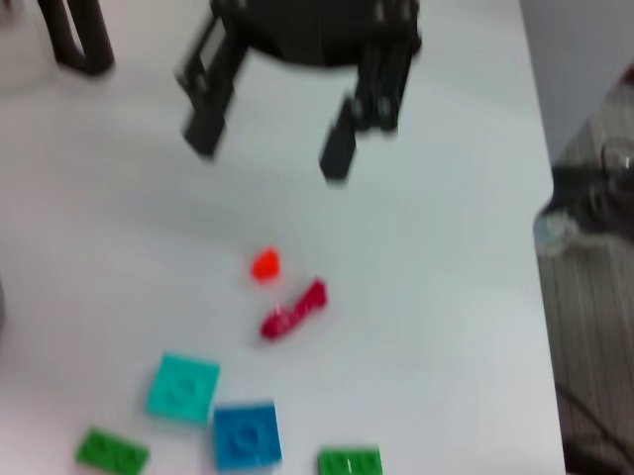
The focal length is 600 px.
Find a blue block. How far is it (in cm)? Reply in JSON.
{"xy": [181, 393], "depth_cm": 30.7}
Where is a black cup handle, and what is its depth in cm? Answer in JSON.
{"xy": [95, 59], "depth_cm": 41.6}
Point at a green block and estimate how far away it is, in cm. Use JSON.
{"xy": [102, 450], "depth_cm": 28.3}
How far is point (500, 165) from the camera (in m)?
0.496
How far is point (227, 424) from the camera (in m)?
0.302
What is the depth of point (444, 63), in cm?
57.7
